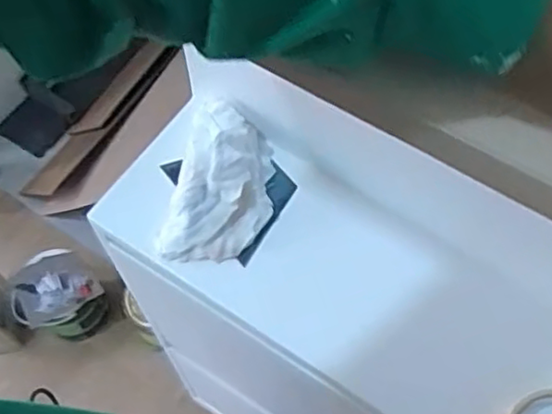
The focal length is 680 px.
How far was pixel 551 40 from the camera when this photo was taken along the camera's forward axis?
0.641ft

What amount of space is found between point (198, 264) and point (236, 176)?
0.314ft

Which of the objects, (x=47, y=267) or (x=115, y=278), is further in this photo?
(x=115, y=278)

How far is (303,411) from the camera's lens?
0.935m

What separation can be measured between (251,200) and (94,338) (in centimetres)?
123.5

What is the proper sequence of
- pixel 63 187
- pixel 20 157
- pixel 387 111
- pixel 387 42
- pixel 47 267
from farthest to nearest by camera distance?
1. pixel 20 157
2. pixel 63 187
3. pixel 47 267
4. pixel 387 111
5. pixel 387 42

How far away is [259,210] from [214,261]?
0.070 meters

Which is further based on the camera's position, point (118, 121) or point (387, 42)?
point (118, 121)

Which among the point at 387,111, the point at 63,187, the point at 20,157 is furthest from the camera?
the point at 20,157

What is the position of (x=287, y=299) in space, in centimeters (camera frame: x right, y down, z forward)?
(1.1, 9.5, 69.7)

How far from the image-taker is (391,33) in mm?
213

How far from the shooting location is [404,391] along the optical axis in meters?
0.698

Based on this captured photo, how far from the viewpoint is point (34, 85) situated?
195.2cm

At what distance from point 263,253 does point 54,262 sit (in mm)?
1131

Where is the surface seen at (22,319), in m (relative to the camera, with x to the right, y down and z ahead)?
(-0.586, 0.260, 1.592)

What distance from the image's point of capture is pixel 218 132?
0.692 metres

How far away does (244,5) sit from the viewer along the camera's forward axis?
216 millimetres

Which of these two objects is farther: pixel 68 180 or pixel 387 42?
pixel 68 180

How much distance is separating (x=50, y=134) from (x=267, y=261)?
1554mm

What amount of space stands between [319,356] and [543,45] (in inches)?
21.30

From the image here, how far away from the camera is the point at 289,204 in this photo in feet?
2.331

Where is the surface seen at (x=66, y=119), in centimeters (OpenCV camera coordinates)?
(-62.3, -26.0, 204.1)

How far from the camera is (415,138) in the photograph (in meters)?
0.262
